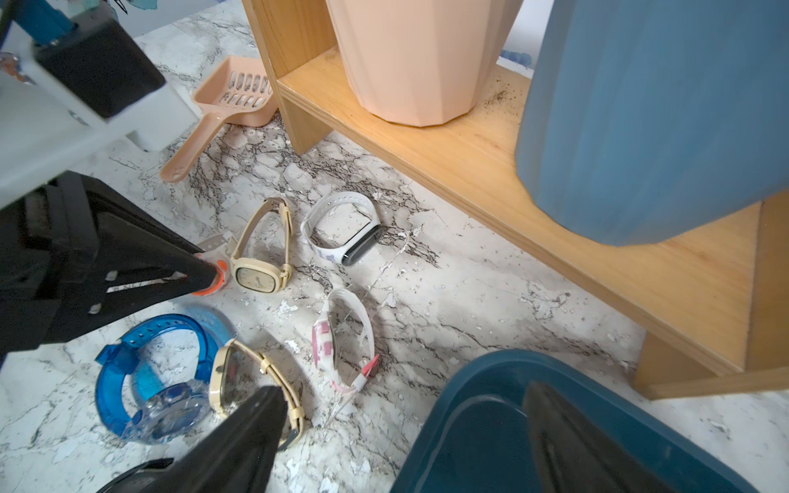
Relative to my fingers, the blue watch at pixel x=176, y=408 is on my left.
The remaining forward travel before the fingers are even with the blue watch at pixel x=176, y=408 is 0.038 meters.
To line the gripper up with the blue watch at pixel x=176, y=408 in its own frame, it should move 0.126 meters to the left and 0.061 meters down.
